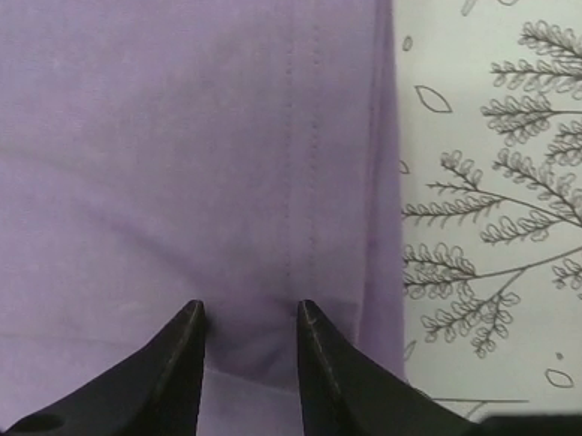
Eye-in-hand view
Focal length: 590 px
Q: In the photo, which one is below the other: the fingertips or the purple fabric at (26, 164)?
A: the fingertips
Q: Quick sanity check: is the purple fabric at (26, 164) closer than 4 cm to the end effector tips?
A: no
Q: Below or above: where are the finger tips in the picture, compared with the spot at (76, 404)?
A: above
